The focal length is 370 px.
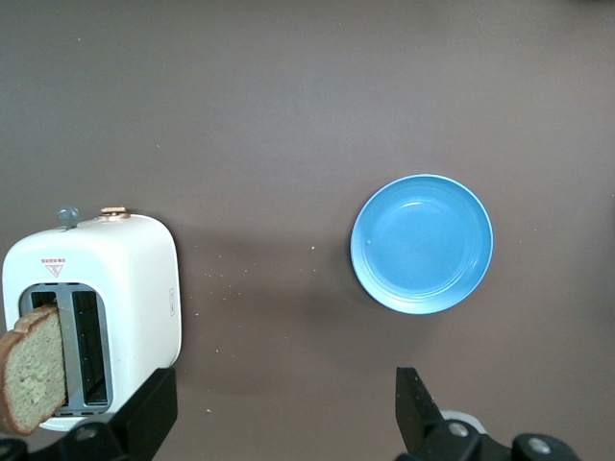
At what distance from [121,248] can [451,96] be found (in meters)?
0.460

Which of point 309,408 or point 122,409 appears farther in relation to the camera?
point 309,408

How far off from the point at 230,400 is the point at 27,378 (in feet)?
0.968

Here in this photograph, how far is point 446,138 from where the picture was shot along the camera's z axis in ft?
1.707

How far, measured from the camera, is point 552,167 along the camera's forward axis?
1.734ft

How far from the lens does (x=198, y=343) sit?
560mm

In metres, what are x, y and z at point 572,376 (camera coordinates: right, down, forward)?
(0.410, 0.224, 0.579)

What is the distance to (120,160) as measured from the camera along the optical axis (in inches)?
20.35

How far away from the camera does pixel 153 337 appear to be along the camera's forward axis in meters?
0.443

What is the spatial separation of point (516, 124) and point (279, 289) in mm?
411

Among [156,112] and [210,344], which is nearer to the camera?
[156,112]

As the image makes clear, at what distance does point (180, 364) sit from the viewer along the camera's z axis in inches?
22.24

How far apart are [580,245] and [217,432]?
62.4 cm

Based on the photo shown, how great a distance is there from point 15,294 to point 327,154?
15.54 inches

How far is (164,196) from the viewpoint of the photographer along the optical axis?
52.5 centimetres

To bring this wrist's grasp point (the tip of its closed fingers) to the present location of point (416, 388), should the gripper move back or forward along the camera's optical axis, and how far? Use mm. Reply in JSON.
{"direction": "back", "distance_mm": 36}

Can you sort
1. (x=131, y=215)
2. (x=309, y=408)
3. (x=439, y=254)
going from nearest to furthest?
(x=131, y=215)
(x=439, y=254)
(x=309, y=408)

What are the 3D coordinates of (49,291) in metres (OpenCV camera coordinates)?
(-0.269, 0.059, 0.380)

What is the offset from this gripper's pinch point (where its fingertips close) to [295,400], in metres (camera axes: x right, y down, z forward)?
(-0.014, 0.196, 0.413)

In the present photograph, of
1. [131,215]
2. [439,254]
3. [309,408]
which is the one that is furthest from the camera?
[309,408]

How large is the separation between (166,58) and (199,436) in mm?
565

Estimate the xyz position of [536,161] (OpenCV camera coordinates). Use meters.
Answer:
(0.322, -0.104, 0.527)

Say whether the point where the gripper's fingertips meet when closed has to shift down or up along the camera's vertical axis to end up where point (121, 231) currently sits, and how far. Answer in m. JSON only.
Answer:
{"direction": "up", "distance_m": 0.065}

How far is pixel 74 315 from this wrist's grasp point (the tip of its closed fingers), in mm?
325

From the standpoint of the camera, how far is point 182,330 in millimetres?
556

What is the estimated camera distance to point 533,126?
0.519 metres

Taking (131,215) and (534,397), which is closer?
(131,215)
